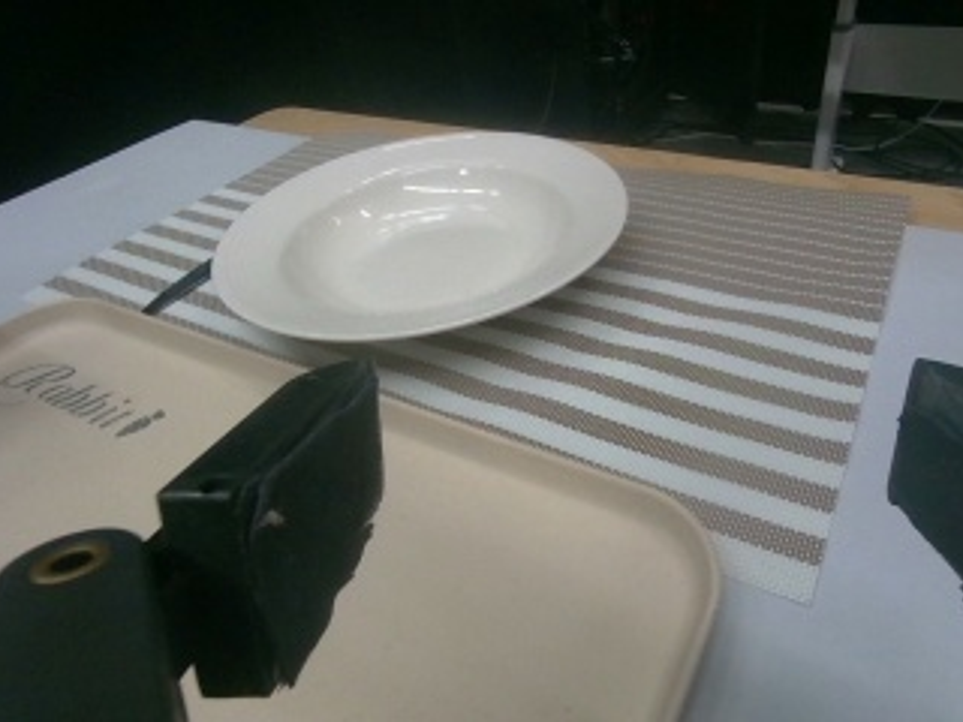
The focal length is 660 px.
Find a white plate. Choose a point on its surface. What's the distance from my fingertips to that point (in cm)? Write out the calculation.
Where the fingertips would meet: at (622, 398), depth: about 11.2 cm
White plate: at (419, 236), depth: about 38.3 cm
Forward = object depth - fingertip depth = 38.3 - 11.2 = 27.1 cm
Right of the fingertips: about -9.7 cm
Down from the fingertips: about -7.9 cm
Straight-line distance = sqrt(forward^2 + right^2 + down^2) = sqrt(27.1^2 + (-9.7)^2 + (-7.9)^2) = 29.8 cm
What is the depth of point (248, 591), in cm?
6.3
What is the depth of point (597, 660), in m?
0.19
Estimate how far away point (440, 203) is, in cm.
40.1
